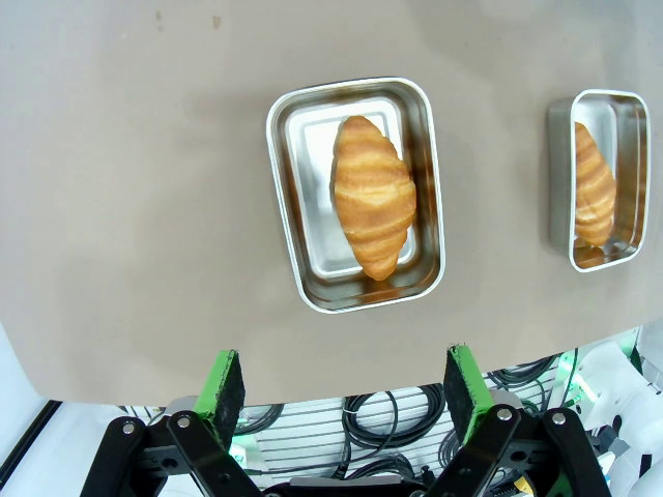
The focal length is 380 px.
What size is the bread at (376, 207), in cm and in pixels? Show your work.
Physical size ≈ 14.2 cm
Edge pixels: (366, 119), (384, 278)
Size in pixels = √((384 - 366)² + (278 - 119)²) = 160 px
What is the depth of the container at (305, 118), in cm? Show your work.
Physical size ≈ 12.8 cm
Edge pixels: (279, 207), (439, 180)
Size in pixels = √((439 - 279)² + (207 - 180)²) = 162 px
Depth = focal length · physical size / size in pixels = 380 · 12.8 / 162 = 30.0 cm
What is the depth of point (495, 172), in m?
0.343
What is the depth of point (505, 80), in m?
0.312
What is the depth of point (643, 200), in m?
0.313
